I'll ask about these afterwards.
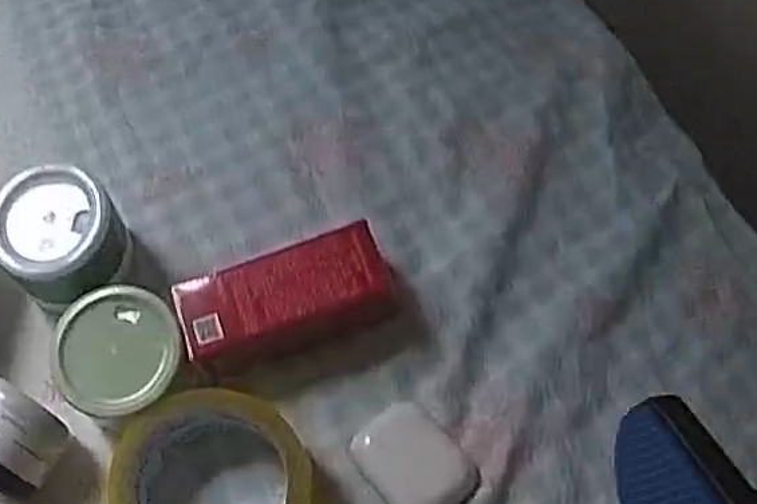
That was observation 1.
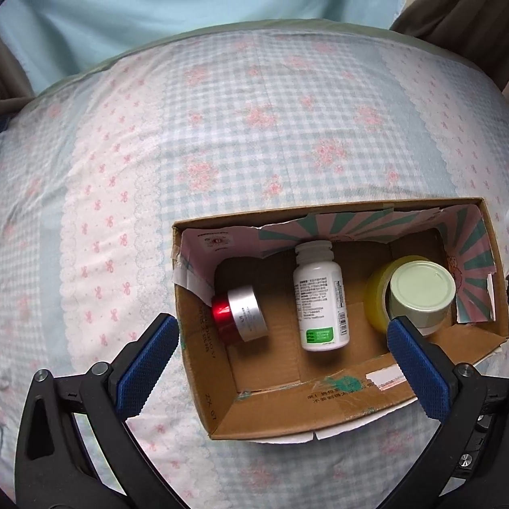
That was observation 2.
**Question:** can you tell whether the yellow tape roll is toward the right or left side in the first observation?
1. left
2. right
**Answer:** 1. left

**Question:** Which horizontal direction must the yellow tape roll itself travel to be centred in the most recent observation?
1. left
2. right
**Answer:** 1. left

